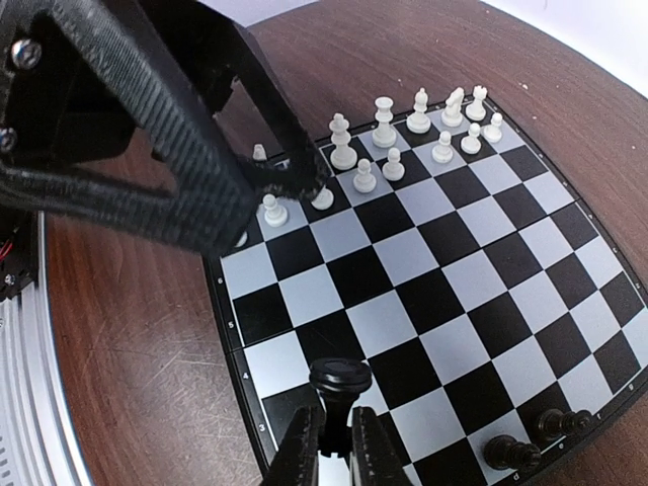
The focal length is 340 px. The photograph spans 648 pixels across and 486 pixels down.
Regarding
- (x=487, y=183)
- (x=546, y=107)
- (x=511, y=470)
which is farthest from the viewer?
(x=546, y=107)

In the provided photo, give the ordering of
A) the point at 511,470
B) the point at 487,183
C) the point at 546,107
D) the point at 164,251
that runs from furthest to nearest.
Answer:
1. the point at 546,107
2. the point at 164,251
3. the point at 487,183
4. the point at 511,470

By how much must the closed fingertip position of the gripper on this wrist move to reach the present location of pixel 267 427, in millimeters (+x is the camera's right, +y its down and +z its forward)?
(-35, 47, 75)

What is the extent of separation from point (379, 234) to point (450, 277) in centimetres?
5.3

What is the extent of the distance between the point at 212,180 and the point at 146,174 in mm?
296

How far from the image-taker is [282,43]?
397mm

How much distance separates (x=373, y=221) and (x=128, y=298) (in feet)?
0.638

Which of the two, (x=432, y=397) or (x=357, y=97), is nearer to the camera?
(x=432, y=397)

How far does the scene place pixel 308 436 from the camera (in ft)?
0.248

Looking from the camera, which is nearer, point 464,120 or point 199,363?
point 199,363

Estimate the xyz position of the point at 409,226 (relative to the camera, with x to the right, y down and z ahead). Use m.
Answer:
(0.052, -0.009, 0.218)

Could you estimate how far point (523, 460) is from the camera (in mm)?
109

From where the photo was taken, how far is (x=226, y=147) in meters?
0.061

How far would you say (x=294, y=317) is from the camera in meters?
0.198

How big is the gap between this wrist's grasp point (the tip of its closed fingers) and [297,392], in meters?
0.090

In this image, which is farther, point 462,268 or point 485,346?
point 462,268

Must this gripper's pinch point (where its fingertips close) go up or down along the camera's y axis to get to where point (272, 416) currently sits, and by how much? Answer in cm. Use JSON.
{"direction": "down", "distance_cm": 4.2}

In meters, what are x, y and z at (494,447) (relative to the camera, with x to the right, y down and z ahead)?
(0.084, 0.105, 0.139)

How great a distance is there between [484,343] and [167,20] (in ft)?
0.692

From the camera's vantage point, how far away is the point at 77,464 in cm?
16.8

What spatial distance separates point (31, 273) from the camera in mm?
254

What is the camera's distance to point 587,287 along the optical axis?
180 mm

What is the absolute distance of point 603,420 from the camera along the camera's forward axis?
137 mm

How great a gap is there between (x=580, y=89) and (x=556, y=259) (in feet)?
0.872

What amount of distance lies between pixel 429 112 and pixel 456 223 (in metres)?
0.113

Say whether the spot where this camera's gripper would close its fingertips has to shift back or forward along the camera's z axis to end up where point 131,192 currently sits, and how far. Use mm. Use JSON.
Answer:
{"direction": "back", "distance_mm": 31}

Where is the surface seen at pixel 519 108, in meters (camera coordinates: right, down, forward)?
(0.191, -0.132, 0.290)
